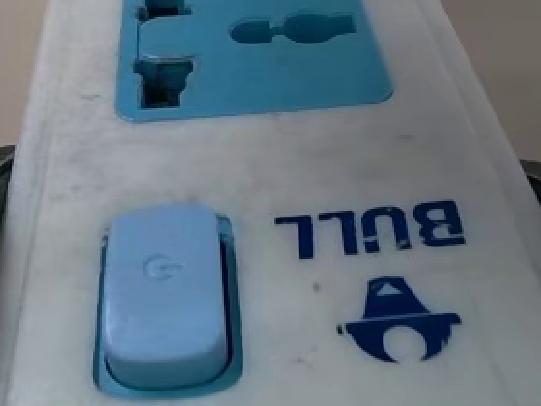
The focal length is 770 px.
the point at (346, 107) distance from viewpoint (centimeters) = 8.5
d(the point at (178, 31), the point at (53, 155)) (centimeters) = 2.4
distance from the point at (145, 211) to the point at (325, 103) (centimeters) = 2.5
the point at (53, 155) camera distance (centimeters) = 8.0
greater camera distance (the point at (178, 31), the point at (145, 211)) = point at (178, 31)
the point at (325, 103) z distance from camera (centimeters) = 8.5
